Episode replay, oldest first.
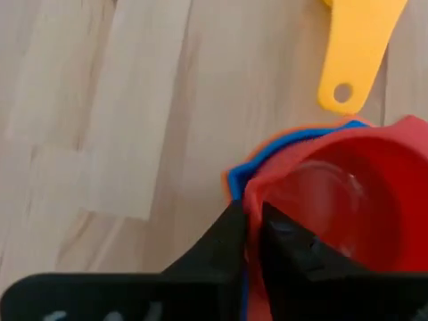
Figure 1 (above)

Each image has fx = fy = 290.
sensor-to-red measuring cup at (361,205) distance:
12.3 cm
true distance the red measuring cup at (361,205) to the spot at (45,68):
18.8 cm
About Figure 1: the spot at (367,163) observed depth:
11.4 cm
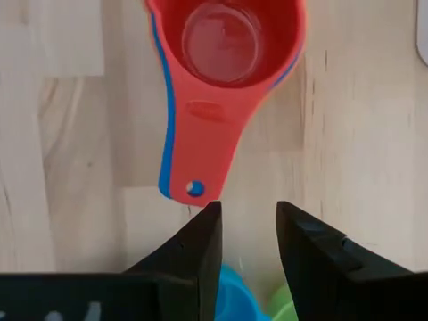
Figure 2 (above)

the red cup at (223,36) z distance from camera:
18.6 cm
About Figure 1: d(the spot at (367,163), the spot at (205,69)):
11.1 cm
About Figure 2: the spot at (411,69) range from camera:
21.5 cm
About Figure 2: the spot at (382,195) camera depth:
21.9 cm
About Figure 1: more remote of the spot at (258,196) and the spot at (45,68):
the spot at (45,68)
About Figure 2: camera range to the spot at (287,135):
20.9 cm
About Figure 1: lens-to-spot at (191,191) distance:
16.8 cm
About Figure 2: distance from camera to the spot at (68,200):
19.9 cm
